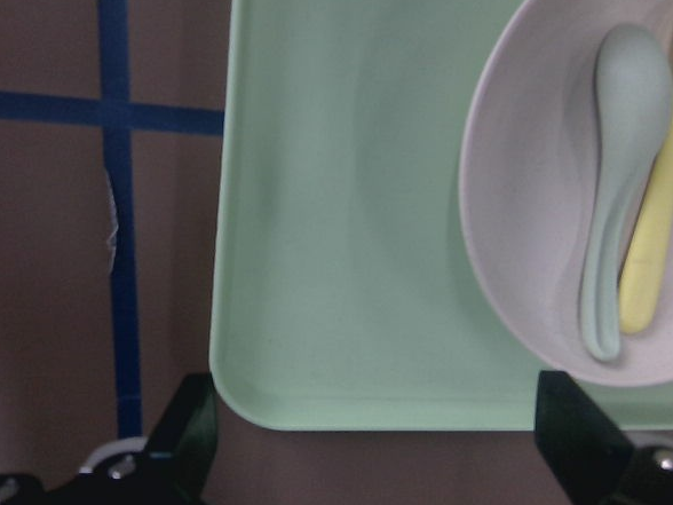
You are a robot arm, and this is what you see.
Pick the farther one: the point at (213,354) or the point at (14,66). the point at (213,354)
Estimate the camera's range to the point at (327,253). 22.3 centimeters
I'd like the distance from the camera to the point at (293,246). 21.9 centimeters
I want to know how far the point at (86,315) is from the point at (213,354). 5.1 centimeters
